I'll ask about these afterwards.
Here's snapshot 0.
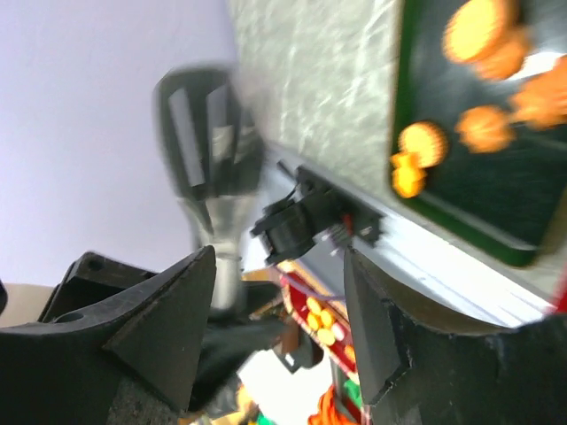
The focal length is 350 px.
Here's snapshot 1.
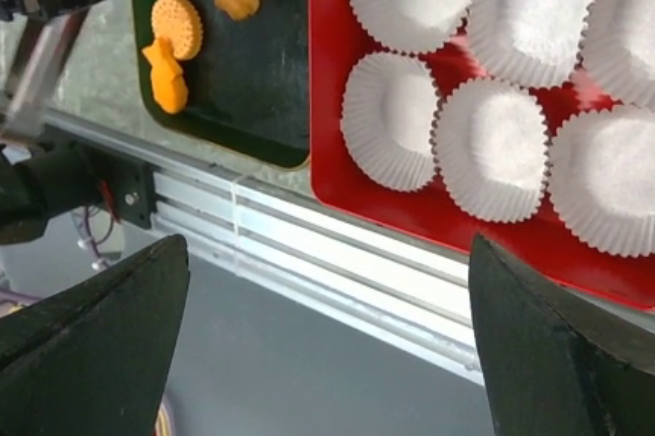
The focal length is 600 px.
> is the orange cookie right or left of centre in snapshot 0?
right
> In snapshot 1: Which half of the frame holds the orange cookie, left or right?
left
